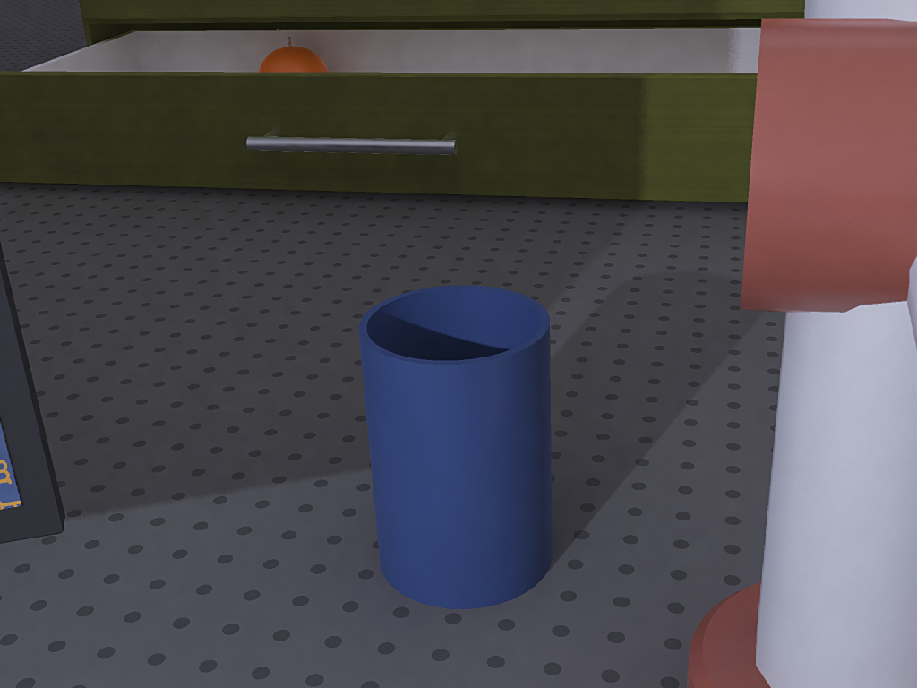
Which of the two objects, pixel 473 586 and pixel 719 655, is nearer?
pixel 719 655

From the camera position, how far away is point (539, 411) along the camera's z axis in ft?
1.310

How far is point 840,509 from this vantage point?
0.927ft

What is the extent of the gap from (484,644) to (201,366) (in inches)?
11.14

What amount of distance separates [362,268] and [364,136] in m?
0.154

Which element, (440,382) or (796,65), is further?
(440,382)

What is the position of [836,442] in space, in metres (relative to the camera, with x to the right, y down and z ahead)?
(0.095, 0.025, 0.276)

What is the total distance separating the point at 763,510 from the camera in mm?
467

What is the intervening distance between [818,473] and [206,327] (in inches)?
17.92

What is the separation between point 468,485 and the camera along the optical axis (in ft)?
1.291

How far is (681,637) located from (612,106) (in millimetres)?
488

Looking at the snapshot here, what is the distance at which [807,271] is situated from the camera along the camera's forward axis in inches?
9.86

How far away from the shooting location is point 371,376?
39.3 cm

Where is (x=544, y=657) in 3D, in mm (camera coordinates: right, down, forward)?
(31, 111, 391)

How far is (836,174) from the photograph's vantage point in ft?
0.782

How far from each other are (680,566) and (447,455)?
0.372 feet

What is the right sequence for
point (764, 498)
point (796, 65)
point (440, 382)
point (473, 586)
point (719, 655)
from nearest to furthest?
point (796, 65), point (719, 655), point (440, 382), point (473, 586), point (764, 498)

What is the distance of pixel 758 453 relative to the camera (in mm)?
508

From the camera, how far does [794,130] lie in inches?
9.44

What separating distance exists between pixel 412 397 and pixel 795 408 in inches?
5.55

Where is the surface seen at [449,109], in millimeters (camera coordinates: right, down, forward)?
(-6, -176, 826)

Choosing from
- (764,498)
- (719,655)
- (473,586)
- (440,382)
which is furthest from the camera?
(764,498)

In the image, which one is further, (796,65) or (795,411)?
(795,411)
